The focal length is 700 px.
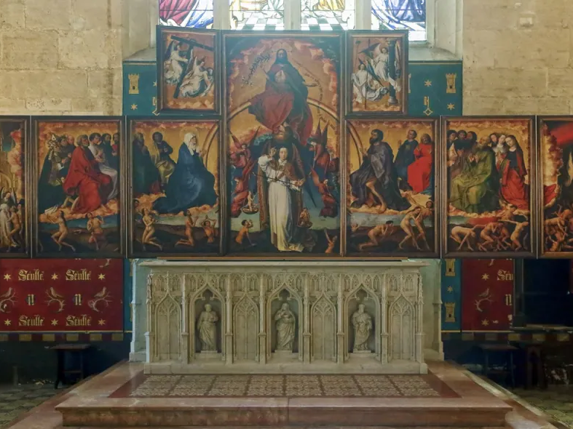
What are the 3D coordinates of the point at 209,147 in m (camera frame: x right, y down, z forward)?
(-0.85, -0.74, 7.67)

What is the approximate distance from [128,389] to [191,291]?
1.29 m

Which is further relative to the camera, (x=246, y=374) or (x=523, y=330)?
(x=523, y=330)

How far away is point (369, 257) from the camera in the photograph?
25.1ft

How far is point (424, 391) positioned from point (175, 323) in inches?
111

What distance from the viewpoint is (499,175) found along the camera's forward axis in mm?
7628

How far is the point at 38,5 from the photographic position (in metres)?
9.42

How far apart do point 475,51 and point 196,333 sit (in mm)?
5299

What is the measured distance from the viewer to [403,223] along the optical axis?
25.1 ft

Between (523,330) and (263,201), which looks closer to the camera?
(263,201)

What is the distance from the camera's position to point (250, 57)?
7.62 metres

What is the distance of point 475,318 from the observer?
370 inches

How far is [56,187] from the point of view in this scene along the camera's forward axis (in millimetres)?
7594

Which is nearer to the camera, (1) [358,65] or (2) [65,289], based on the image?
(1) [358,65]

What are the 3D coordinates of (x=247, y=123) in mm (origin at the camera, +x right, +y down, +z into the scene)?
(-424, -996, 7693)

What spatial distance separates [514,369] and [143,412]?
5078 millimetres

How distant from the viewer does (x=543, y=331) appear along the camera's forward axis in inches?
368

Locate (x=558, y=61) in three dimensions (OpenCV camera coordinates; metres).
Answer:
(3.67, -2.07, 9.48)

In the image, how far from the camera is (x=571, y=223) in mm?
7581

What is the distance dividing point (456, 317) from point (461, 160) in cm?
271

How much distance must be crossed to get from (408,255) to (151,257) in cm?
283
